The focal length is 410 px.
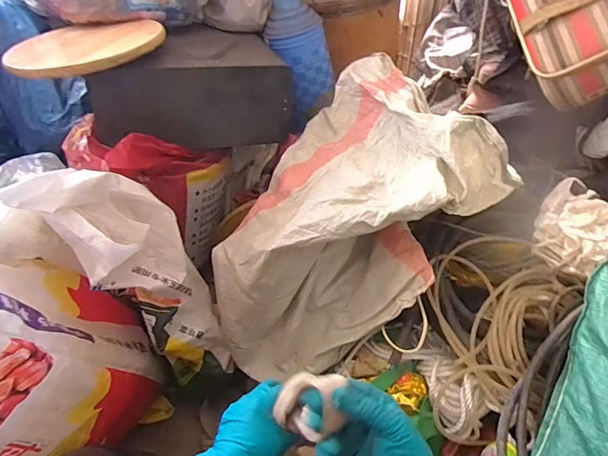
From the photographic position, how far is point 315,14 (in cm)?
100.7

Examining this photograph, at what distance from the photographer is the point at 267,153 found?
113.3 centimetres

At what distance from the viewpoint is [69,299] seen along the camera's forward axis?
2.415ft

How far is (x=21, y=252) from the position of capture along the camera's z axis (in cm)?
69.1

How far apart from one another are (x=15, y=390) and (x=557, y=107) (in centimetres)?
112.0

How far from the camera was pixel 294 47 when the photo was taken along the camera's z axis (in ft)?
3.379

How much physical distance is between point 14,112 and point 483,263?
1.128m

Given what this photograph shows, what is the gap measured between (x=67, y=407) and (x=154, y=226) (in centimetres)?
28.7

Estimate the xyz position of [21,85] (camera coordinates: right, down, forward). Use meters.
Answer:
(-0.679, -0.344, 1.028)

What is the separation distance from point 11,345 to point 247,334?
44.7 centimetres

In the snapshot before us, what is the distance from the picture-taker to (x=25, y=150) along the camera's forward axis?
3.249 ft

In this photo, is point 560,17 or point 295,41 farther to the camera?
point 295,41

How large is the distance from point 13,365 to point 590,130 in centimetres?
121.6

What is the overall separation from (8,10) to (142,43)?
0.458 m

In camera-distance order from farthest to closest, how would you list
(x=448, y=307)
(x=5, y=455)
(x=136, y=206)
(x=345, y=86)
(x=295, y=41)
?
(x=295, y=41) → (x=345, y=86) → (x=448, y=307) → (x=136, y=206) → (x=5, y=455)

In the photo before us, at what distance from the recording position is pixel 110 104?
2.689ft

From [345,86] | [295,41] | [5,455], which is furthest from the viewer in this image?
[295,41]

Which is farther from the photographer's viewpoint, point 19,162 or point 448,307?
point 19,162

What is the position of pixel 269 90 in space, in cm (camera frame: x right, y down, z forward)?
(-7.1, -28.7, 87.3)

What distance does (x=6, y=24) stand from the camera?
988 mm

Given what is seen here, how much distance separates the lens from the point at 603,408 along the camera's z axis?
54.9cm

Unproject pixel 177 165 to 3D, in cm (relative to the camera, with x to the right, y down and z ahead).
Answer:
(-26.3, -13.0, 87.5)
